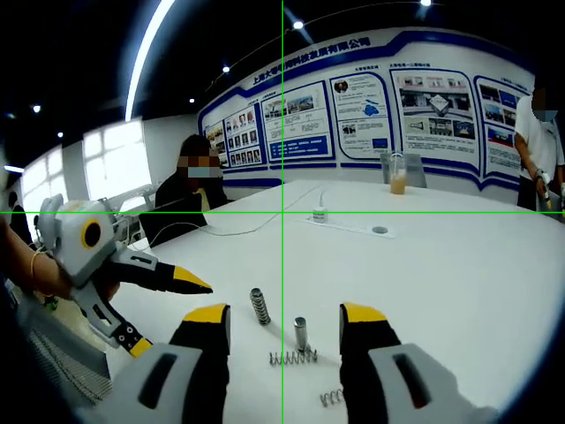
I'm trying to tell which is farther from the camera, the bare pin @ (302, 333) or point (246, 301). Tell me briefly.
Probably point (246, 301).
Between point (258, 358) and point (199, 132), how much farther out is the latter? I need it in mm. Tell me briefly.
Roughly 3992 mm.
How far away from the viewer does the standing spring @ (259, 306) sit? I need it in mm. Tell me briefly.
204 mm.
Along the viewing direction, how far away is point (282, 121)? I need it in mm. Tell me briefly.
Close to 2479 mm.
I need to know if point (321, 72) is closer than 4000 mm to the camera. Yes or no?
yes
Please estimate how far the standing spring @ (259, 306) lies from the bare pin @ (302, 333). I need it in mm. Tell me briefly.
70 mm
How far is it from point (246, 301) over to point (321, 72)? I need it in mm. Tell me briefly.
Around 2554 mm, point to point.
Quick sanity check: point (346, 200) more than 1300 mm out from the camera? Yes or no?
no
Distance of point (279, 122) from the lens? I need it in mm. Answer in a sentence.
Point (279, 122) sits about 2515 mm away.
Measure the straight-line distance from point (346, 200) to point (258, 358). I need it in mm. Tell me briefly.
Around 633 mm, point to point.
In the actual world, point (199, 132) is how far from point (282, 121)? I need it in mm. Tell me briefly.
Approximately 2930 mm.
